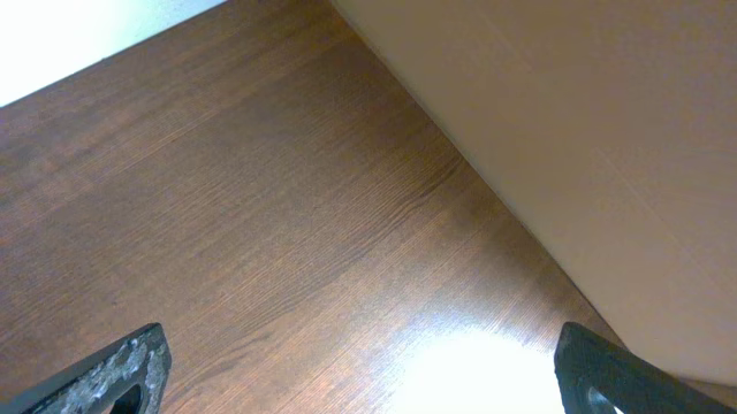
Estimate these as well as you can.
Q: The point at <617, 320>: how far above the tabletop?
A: 3.2 cm
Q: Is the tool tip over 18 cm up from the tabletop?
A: Yes
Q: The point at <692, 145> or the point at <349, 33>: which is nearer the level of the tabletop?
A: The point at <349, 33>
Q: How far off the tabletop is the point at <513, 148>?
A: 9.7 cm
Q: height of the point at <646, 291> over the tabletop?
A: 11.0 cm
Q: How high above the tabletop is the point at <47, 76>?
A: 1.5 cm
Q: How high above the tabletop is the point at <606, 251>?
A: 10.2 cm
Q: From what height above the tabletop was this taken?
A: 48.6 cm
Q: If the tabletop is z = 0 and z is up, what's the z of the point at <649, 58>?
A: 28.3 cm
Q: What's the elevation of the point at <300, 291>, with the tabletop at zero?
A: 0.0 cm
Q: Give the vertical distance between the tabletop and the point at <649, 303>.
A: 10.1 cm
